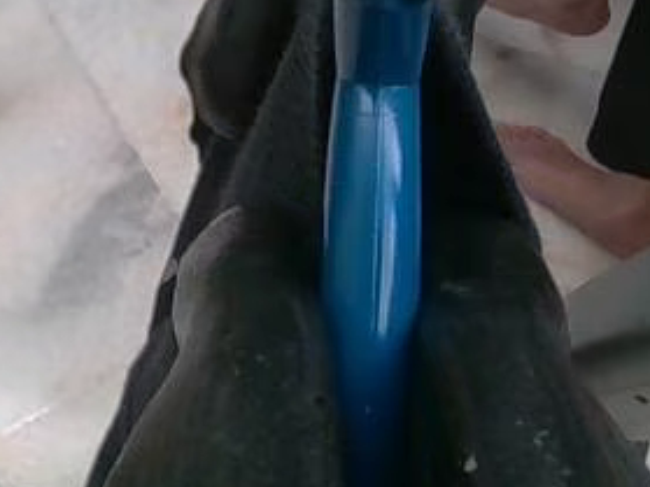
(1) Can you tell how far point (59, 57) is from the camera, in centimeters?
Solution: 101.4
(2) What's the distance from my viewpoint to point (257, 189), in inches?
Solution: 3.7
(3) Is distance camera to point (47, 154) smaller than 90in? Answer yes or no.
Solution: yes
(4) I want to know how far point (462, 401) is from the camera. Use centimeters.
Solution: 6.7
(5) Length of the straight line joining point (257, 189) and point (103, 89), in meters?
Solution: 0.954
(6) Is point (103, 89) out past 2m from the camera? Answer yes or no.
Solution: no
